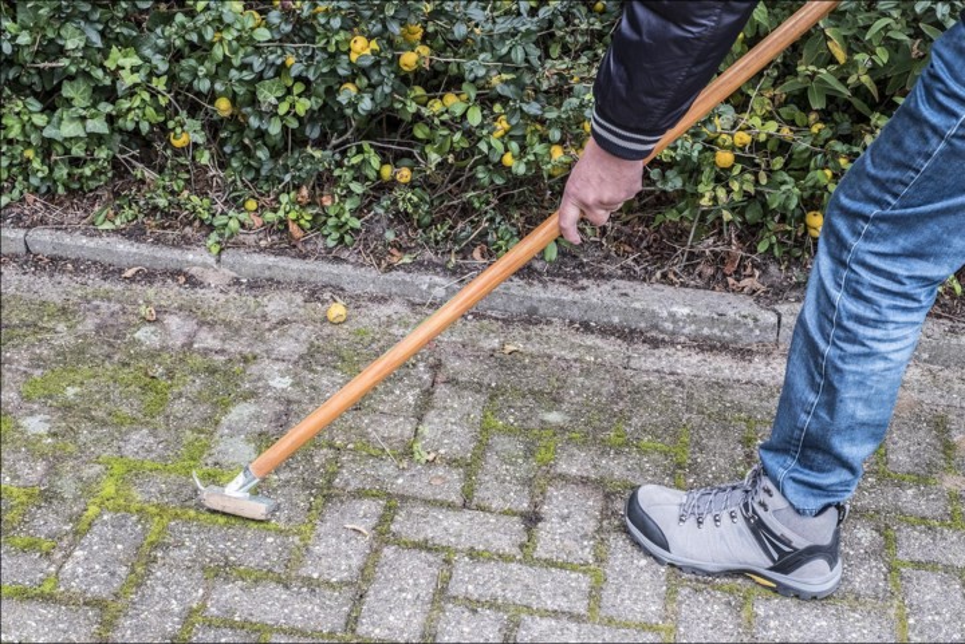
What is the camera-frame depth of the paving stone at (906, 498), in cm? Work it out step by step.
Edge pixels: (854, 496), (949, 505)
Actual size parallel to the image plane: about 25.8 cm
Size in pixels = sqrt((949 - 854)^2 + (505 - 496)^2) = 95 px
Focal length: about 1100 px
Depth = focal length * actual size / size in pixels = 1100 * 25.8 / 95 = 298.7 cm
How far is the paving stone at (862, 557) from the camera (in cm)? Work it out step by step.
Edge pixels: (866, 521), (860, 598)
Actual size parallel to the image plane: about 19.4 cm
Size in pixels = sqrt((866 - 860)^2 + (598 - 521)^2) = 77 px
Depth = focal length * actual size / size in pixels = 1100 * 19.4 / 77 = 277.1 cm
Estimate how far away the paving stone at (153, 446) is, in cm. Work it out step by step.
Edge pixels: (119, 442), (180, 446)
Actual size parallel to the image plane: about 16.5 cm
Size in pixels = sqrt((180 - 119)^2 + (446 - 442)^2) = 61 px
Depth = focal length * actual size / size in pixels = 1100 * 16.5 / 61 = 297.5 cm
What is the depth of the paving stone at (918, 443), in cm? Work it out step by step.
Edge pixels: (914, 409), (914, 475)
Actual size parallel to the image plane: about 18.9 cm
Size in pixels = 475 - 409 = 66 px
Depth = focal length * actual size / size in pixels = 1100 * 18.9 / 66 = 315.0 cm
